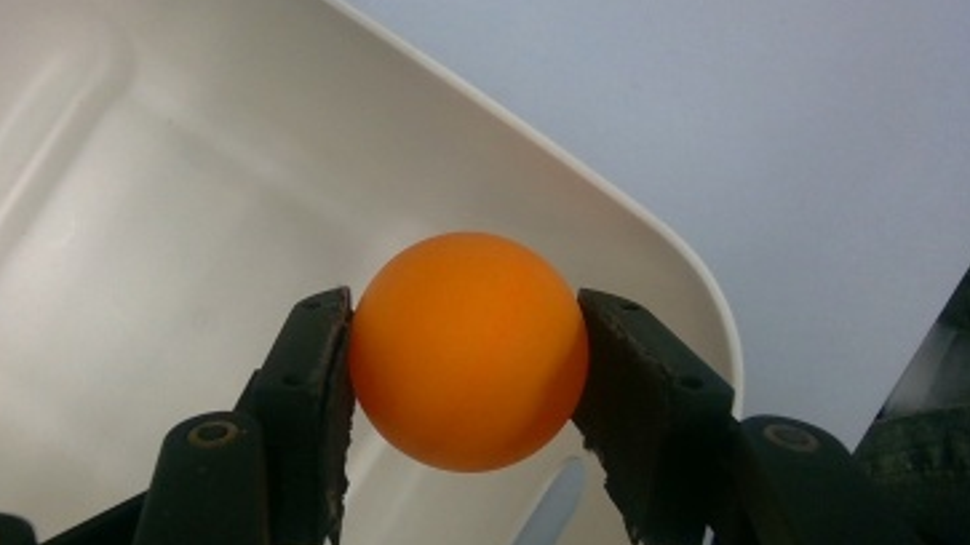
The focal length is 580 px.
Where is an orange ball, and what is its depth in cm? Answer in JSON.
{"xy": [466, 359], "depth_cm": 7.7}
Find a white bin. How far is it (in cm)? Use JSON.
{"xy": [156, 156], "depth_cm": 24.3}
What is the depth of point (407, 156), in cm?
24.1
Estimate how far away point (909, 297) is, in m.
0.259
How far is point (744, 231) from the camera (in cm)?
25.9
